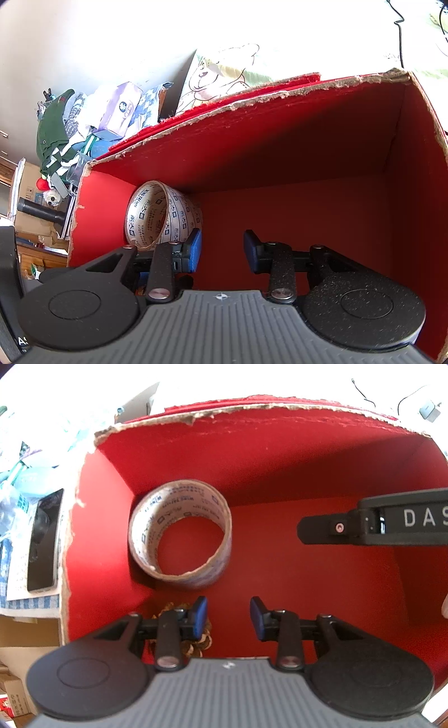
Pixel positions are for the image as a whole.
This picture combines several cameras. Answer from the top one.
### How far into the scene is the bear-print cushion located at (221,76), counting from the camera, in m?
0.338 meters.

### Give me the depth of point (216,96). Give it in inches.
12.7 inches.

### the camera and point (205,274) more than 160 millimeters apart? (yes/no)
Yes.

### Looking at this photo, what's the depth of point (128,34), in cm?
40.0 centimeters.

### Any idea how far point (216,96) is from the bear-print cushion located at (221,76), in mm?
51 millimeters.

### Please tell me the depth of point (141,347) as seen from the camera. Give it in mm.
35 millimeters.

